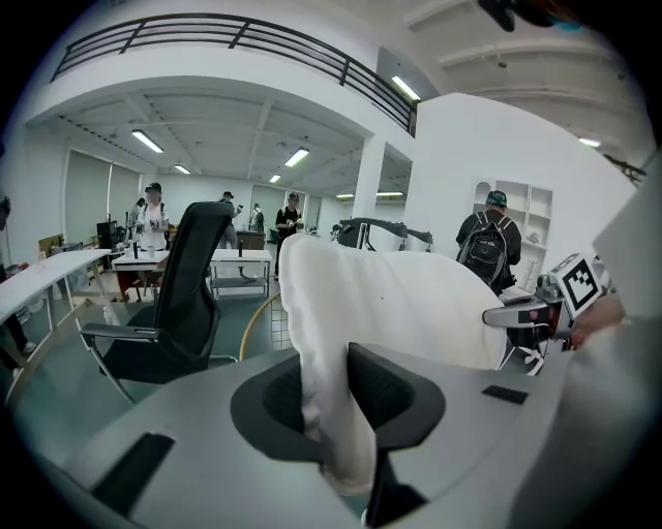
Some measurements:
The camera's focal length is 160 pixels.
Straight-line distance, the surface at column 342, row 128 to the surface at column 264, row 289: 2.81 metres.
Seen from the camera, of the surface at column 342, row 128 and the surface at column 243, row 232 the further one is the surface at column 243, row 232.
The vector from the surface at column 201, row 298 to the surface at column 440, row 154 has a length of 3.18 metres.
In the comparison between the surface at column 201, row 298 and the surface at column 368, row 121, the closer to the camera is the surface at column 201, row 298.
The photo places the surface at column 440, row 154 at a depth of 1.82 metres.
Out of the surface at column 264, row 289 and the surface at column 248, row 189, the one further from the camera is the surface at column 248, row 189.
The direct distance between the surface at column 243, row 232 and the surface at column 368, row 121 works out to 3.72 metres.
